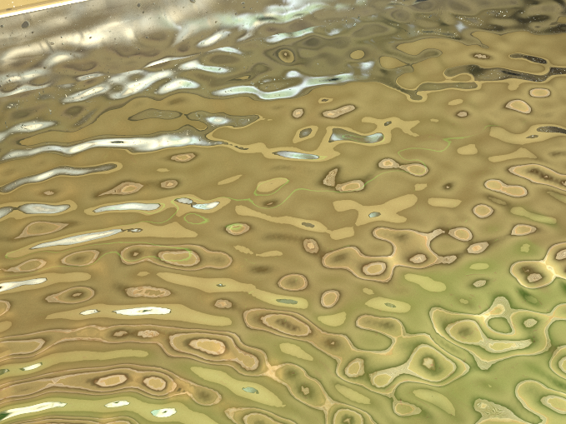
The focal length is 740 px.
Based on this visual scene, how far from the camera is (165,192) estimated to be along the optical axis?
2.77 ft

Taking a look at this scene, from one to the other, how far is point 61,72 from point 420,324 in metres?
0.57

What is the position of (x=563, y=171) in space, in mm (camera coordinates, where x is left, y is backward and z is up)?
(-320, -832, 47)

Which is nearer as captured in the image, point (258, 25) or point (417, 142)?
point (417, 142)

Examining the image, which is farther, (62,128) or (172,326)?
(62,128)

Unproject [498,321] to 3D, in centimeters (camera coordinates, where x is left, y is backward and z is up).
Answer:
(-21, -70, -11)

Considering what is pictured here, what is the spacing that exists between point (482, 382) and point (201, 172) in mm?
394

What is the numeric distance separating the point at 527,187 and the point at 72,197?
512mm

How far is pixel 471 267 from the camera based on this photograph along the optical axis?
75 cm

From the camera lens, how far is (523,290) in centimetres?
73

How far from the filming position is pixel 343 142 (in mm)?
878

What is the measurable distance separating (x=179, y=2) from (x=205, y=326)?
1.47 feet

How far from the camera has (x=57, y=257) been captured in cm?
78

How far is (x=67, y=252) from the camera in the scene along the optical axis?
0.78 m

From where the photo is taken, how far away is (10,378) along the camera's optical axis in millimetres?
686

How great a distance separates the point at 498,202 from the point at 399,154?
0.42ft

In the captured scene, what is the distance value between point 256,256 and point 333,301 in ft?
0.32

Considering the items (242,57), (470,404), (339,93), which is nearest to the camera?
(470,404)

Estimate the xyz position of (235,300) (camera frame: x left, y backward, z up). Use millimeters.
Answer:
(47, -733, -88)

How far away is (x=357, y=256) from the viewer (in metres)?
0.76

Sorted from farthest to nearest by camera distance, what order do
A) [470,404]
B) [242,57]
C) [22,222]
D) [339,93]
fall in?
[242,57]
[339,93]
[22,222]
[470,404]

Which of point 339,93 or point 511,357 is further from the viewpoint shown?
point 339,93

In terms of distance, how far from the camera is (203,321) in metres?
0.72
